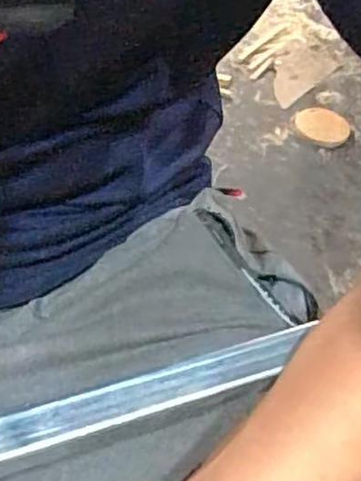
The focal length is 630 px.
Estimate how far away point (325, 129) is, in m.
1.026
